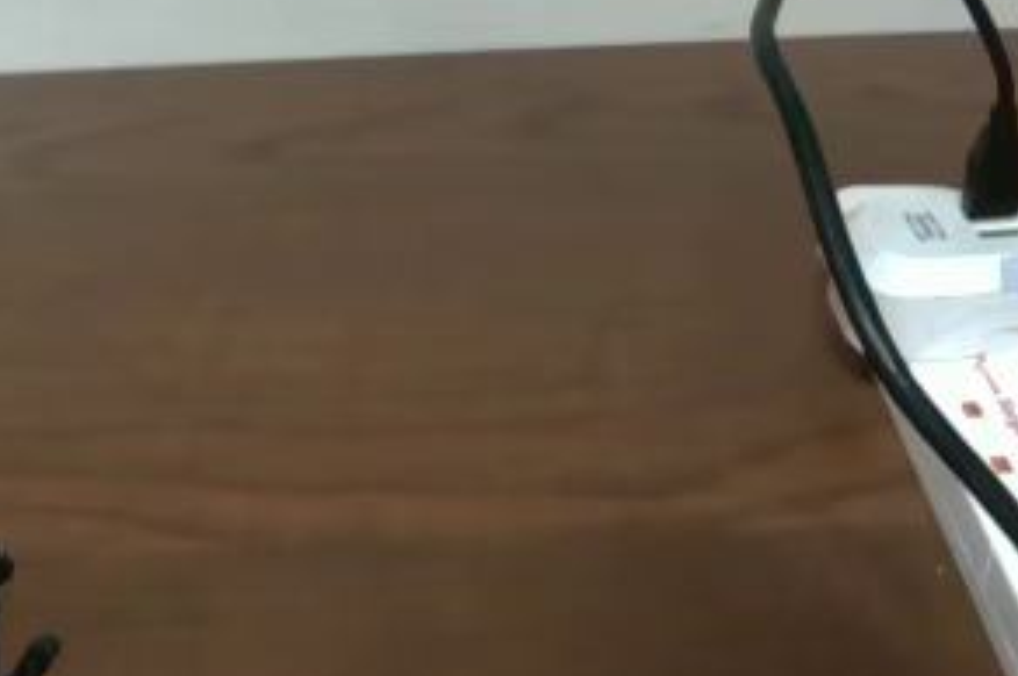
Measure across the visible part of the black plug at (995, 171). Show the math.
Physical size ≈ 3.4 cm
Endpoints: (995, 106), (995, 217)
Size in the image = 217 − 106 = 111 px
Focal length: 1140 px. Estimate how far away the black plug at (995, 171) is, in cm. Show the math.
Distance = focal length × physical size / size in the image = 1140 × 3.4 / 111 = 34.9 cm
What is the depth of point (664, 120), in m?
0.539
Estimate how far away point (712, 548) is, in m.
0.315
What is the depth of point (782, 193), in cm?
47.7
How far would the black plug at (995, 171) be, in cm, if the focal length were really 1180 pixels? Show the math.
Distance = focal length × physical size / size in the image = 1180 × 3.4 / 111 = 36.1 cm
